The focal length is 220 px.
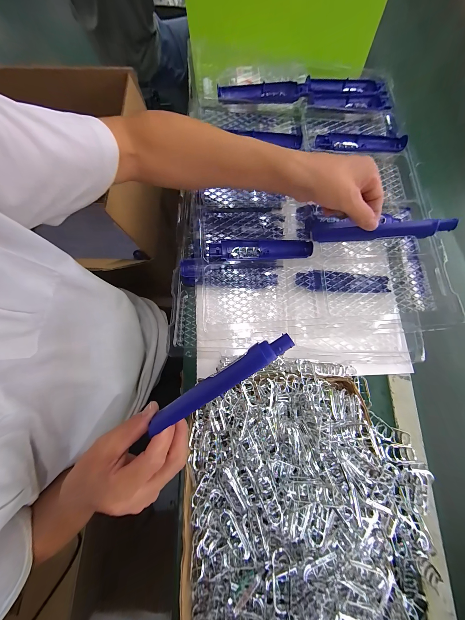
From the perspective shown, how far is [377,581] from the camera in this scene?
0.251 meters

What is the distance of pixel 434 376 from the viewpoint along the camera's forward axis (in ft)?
2.433

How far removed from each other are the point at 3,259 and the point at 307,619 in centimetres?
49.7

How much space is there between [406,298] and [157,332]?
0.503 meters

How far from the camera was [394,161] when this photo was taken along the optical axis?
0.433 m

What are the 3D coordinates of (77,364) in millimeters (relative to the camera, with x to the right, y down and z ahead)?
(-229, 80, 331)

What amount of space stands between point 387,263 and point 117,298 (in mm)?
485

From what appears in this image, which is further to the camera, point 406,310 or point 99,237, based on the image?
point 99,237

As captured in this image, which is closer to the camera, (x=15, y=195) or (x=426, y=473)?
(x=15, y=195)

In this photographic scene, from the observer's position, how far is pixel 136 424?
23.3 cm

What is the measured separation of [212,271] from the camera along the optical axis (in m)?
0.386

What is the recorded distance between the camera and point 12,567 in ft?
0.884

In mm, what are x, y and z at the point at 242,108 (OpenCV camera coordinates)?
(20, -396, 435)

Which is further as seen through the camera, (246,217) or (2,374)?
(246,217)

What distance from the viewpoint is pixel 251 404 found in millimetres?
320

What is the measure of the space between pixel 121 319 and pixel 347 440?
40.6cm

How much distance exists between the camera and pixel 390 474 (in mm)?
297

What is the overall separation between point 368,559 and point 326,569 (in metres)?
0.053

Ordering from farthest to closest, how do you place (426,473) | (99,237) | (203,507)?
(99,237)
(426,473)
(203,507)

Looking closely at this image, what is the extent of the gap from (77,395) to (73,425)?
0.041m

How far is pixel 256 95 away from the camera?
0.427m

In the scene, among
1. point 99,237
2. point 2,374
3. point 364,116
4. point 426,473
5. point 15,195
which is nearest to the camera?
point 15,195

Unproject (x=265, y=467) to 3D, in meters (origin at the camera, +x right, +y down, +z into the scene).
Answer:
(0.045, 0.211, 0.298)
